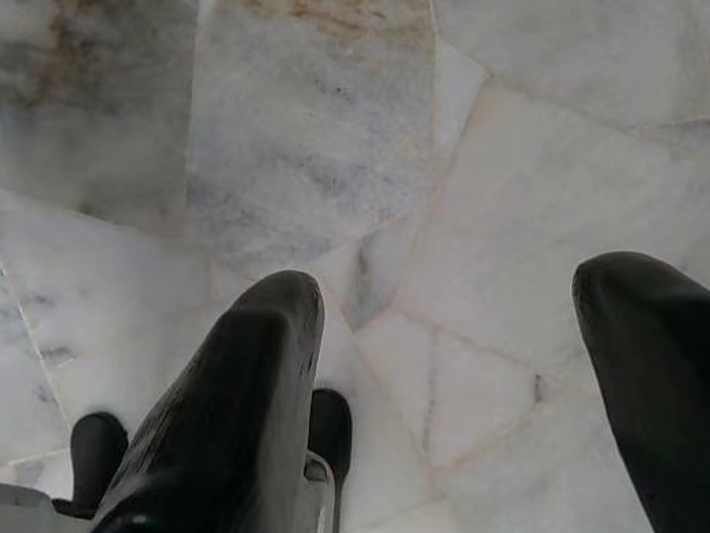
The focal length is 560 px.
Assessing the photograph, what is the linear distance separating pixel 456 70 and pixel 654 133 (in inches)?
9.71

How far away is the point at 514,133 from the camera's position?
2.200ft

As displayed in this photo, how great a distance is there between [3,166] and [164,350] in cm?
32.9

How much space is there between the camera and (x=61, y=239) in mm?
709

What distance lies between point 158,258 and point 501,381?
0.444 meters

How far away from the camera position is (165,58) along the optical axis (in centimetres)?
72.1

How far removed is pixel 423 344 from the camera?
647mm

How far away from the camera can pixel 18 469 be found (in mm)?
694

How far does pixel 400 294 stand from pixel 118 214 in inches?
14.64

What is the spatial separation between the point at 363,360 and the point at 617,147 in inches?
15.47

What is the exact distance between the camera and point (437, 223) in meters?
0.674

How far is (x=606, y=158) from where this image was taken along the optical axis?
65.1 cm

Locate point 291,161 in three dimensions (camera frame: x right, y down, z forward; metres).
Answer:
(-0.079, -0.131, 0.695)

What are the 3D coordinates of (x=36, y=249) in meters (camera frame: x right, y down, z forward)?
(-0.411, -0.022, 0.711)

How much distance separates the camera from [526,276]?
641 millimetres

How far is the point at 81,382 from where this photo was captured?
69.0 centimetres

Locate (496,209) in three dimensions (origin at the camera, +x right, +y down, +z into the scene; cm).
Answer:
(17.1, -6.8, 66.7)

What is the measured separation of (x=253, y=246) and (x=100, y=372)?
0.811ft
